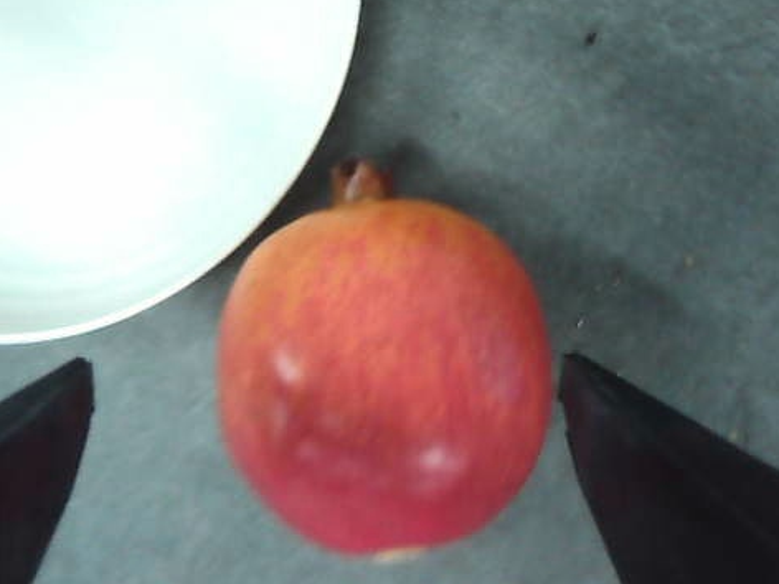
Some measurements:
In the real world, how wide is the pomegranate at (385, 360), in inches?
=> 3 in, roughly.
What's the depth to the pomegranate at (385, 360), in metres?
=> About 0.14 m from the camera.
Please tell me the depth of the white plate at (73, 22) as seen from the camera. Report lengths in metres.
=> The white plate at (73, 22) sits about 0.24 m away.
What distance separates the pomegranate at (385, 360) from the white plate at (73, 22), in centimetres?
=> Looks like 16 cm.
